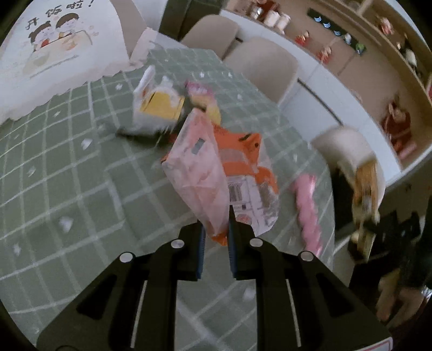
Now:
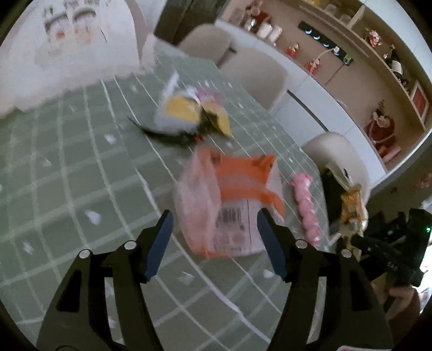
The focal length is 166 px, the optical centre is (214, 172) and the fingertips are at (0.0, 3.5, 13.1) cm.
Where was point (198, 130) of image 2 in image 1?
[177, 127]
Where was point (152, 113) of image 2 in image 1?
[132, 112]
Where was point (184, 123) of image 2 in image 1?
[162, 121]
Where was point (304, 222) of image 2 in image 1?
[303, 234]
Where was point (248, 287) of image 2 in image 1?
[223, 306]
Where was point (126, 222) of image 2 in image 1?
[95, 230]
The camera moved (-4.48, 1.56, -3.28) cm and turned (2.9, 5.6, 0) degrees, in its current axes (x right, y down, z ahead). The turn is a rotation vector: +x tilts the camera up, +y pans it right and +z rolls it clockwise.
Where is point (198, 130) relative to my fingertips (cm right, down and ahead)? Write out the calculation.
Same point in image 1: (177, 127)
Lens distortion: small
With the camera's turn undone = (177, 127) rotated by (-2.9, -5.6, 0) degrees = (160, 135)
Parallax in x = 160 − 198 = -38 px
Pixels from centre = 160 − 214 = -54 px
Depth = (focal length × move right − pixels from centre × move ahead) / parallax = (166 × (-4.48) − (-54) × (-3.28)) / (-38) = (-743.68 − 177.12) / (-38) = -920.8 / (-38) = 24.2 cm
Right of the camera ≈ -2.3 cm
Down from the camera ≈ -6.3 cm
From the fingertips = (right, down, depth) − fingertips = (-2.3, -6.3, 24.2) − (0.0, 3.5, 13.1) = (-2.3, -9.8, 11.1) cm
Would closing now pinch that exact spot? no
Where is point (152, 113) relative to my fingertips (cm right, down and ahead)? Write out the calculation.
Same point in image 1: (132, 112)
Lens distortion: too large to triangulate
Estimated depth ≈ 24.8 cm
Right of the camera ≈ -10.3 cm
Down from the camera ≈ -9.7 cm
From the fingertips = (right, down, depth) − fingertips = (-10.3, -9.7, 24.8) − (0.0, 3.5, 13.1) = (-10.3, -13.2, 11.7) cm
Would closing now pinch that exact spot? no
